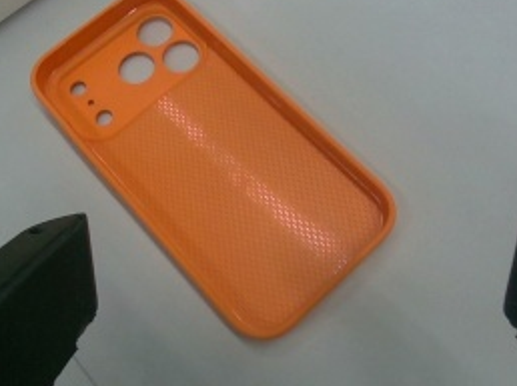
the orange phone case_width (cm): 8
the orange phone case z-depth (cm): 17
